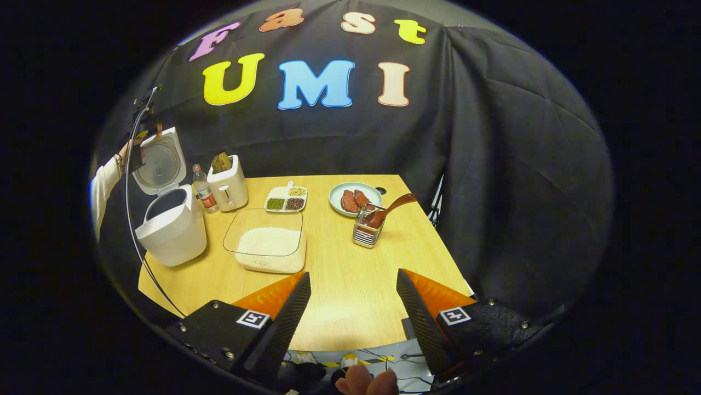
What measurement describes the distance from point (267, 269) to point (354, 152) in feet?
2.421

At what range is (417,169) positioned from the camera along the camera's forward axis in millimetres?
926

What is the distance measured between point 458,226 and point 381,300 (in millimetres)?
666

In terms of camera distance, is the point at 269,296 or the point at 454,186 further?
the point at 454,186

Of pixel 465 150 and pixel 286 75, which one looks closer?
pixel 286 75

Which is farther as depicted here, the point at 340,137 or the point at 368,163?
the point at 368,163

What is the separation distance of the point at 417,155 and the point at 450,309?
3.152 feet

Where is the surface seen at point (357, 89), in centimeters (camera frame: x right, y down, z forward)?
(3.2, -60.2, 67.8)

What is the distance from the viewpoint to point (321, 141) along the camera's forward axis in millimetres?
819

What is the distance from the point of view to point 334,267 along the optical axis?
17.12 inches

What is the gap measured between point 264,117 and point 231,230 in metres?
0.612

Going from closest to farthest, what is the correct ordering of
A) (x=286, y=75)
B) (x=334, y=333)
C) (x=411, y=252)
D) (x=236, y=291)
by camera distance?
(x=334, y=333), (x=236, y=291), (x=411, y=252), (x=286, y=75)

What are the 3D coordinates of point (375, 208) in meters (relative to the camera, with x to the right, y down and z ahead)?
(0.083, 0.028, 0.584)

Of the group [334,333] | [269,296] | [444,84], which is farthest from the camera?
[444,84]

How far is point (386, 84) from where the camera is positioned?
0.672m

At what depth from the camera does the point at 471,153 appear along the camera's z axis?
671 mm

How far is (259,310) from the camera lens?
0.245 feet

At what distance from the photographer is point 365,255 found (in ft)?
1.548

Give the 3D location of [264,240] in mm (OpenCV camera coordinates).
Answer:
(-257, 130, 467)

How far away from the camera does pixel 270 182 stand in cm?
75.0

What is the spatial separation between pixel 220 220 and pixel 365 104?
0.857m

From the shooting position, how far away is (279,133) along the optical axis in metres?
0.741

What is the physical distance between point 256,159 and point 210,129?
0.337 metres
